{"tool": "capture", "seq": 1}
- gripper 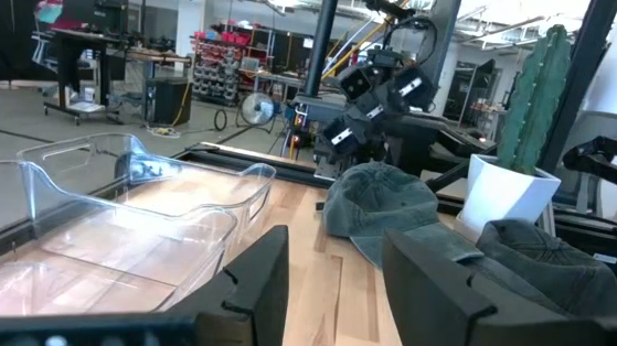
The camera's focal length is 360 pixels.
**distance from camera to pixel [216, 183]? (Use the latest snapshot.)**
Along the camera's viewing axis, pixel [216, 183] is 59.0 centimetres out.

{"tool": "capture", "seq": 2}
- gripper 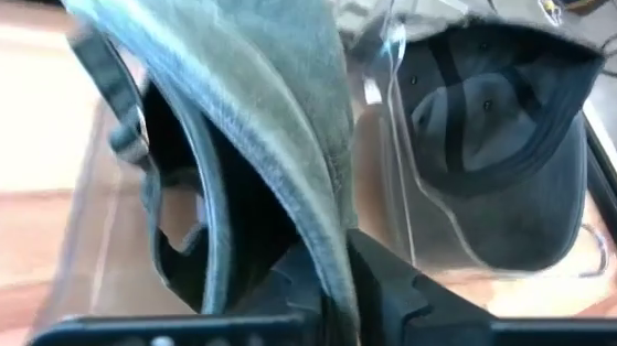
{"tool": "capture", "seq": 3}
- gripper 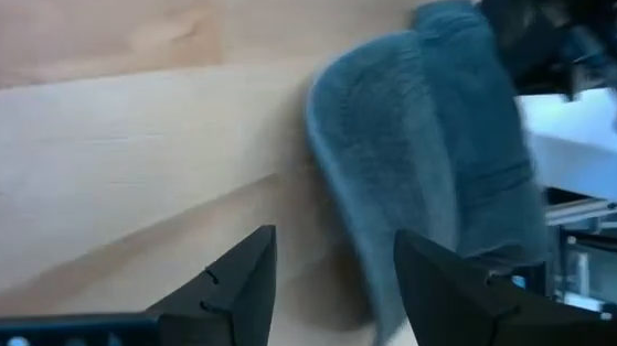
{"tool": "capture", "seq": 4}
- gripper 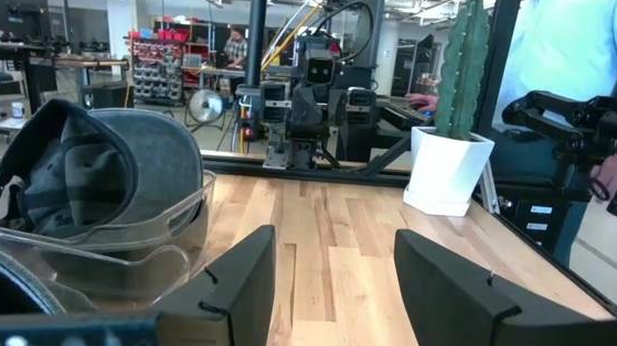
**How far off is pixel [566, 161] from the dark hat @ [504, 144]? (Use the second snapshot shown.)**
The straight-line distance between the dark hat @ [504, 144] and pixel [566, 161] is 4.4 centimetres.

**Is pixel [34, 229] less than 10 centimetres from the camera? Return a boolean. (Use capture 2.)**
False

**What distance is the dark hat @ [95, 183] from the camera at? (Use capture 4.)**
The dark hat @ [95, 183] is at a depth of 34.3 centimetres.

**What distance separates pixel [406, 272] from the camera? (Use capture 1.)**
The image puts pixel [406, 272] at a depth of 8.6 centimetres.

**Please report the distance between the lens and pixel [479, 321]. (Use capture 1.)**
The camera depth at pixel [479, 321] is 5.8 centimetres.

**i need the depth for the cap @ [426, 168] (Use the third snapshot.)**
Looking through the camera, the cap @ [426, 168] is about 18.4 centimetres away.

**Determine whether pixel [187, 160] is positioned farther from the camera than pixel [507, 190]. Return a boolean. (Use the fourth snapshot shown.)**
False

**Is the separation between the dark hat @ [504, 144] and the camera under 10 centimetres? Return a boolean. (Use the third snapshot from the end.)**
False

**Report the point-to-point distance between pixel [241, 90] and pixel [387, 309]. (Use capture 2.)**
The real-world distance between pixel [241, 90] and pixel [387, 309] is approximately 5.6 centimetres.

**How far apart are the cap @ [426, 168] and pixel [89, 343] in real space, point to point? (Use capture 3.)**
distance from the cap @ [426, 168] to pixel [89, 343] is roughly 17.2 centimetres

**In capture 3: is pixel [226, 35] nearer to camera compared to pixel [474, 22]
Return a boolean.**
True

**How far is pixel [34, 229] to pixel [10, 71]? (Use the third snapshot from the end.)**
The direct distance between pixel [34, 229] and pixel [10, 71] works out to 10.6 centimetres.

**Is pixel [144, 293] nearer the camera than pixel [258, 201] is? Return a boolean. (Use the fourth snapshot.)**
True

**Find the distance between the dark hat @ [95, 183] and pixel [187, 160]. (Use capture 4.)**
Going straight from the dark hat @ [95, 183] to pixel [187, 160] covers 8.9 centimetres.

